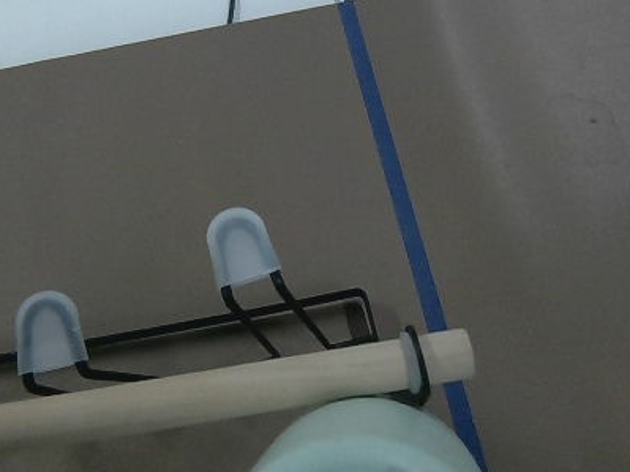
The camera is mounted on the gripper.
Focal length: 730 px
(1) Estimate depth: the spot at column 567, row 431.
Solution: The spot at column 567, row 431 sits about 36.4 cm away.
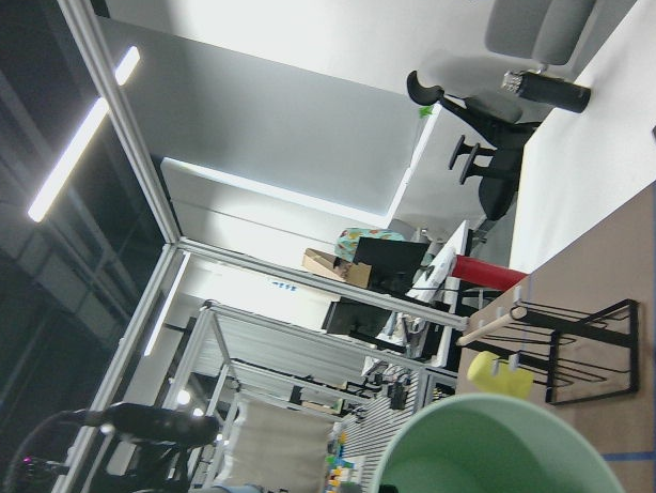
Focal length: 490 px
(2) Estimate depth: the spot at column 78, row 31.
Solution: The spot at column 78, row 31 sits about 75.9 cm away.
